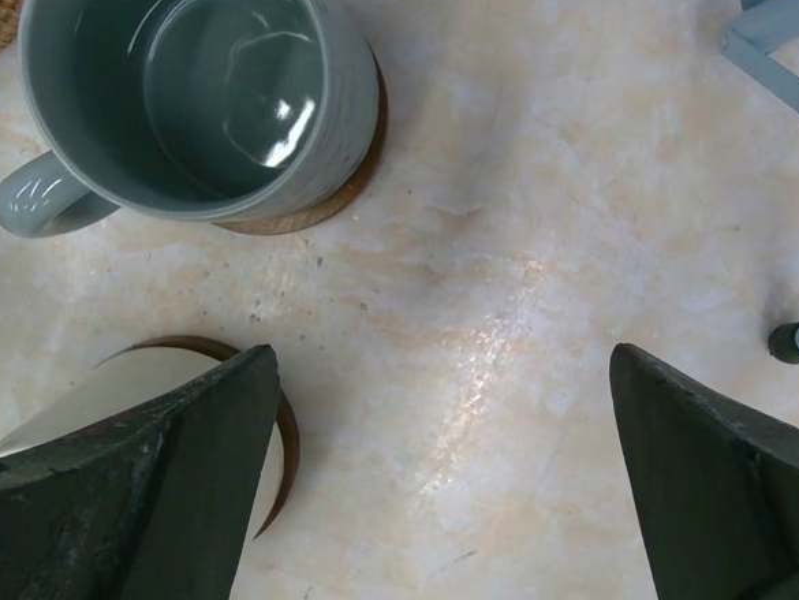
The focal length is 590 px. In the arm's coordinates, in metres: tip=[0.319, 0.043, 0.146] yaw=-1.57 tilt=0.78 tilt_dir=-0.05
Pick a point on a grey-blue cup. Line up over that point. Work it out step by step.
Grey-blue cup: at (200, 70)
Going straight down, the gripper lands at: (434, 294)
Offset right in the picture ≈ -0.099 m
Offset up in the picture ≈ 0.097 m
Picture right, in the arm's axes = (cos(yaw), sin(yaw)) = (cos(-1.57), sin(-1.57)) = (0.001, -1.000)
Picture up, in the arm's axes = (-sin(yaw), cos(yaw)) = (1.000, 0.001)
Move = offset right × picture right + offset up × picture up = -0.099 × (0.001, -1.000) + 0.097 × (1.000, 0.001) = (0.097, 0.099) m
New position = tip + move = (0.319, 0.043) + (0.097, 0.099) = (0.416, 0.142) m
Length of the move = √(0.097² + 0.099²) = 0.139 m
Lined up before moving (within 0.02 m)? 0.139 ≥ 0.02, so no
